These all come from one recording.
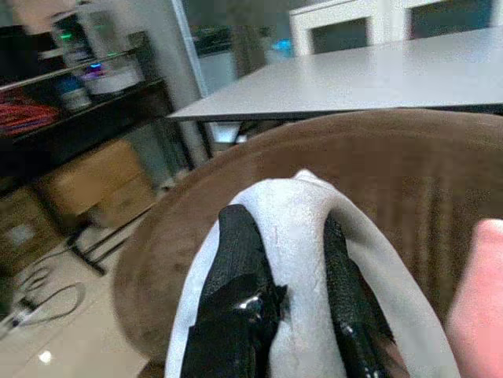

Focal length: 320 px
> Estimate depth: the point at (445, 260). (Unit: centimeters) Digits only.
45.1
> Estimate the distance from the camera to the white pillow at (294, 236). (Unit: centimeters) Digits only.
6.6
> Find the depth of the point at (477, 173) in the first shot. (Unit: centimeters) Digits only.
42.9
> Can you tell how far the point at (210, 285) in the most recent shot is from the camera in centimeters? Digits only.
6.3
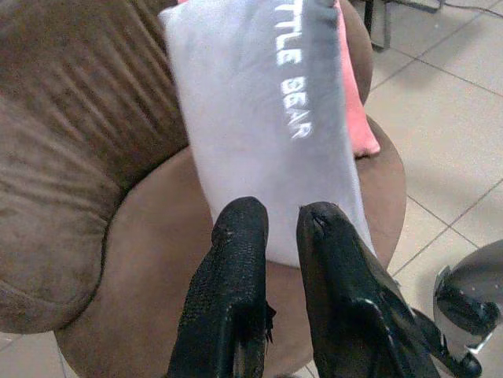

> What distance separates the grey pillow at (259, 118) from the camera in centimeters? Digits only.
37.4
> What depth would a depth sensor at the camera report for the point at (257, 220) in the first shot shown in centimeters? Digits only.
7.2
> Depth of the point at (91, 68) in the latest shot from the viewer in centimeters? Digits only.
59.7
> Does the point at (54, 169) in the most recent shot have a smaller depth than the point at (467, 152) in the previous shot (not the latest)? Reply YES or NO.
NO
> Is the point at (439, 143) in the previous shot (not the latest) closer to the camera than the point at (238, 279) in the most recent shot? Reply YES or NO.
NO
